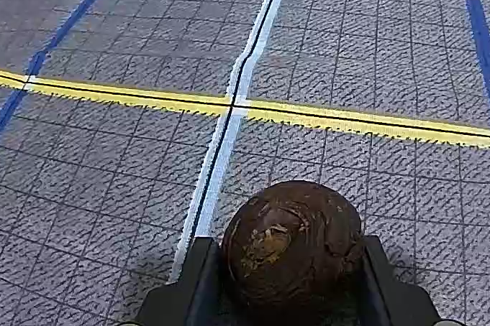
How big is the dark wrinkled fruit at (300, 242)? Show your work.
Physical size ≈ 3.8 cm
Endpoints: (239, 304), (345, 198)
Size in pixels = √((345 - 239)² + (304 - 198)²) = 150 px
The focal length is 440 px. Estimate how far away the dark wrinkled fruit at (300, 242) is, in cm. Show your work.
Depth = focal length · physical size / size in pixels = 440 · 3.8 / 150 = 11.1 cm
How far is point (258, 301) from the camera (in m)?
0.100
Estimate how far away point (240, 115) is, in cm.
16.5
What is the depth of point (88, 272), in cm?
12.5
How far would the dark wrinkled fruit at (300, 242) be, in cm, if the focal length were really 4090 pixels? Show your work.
Depth = focal length · physical size / size in pixels = 4090 · 3.8 / 150 = 103.6 cm
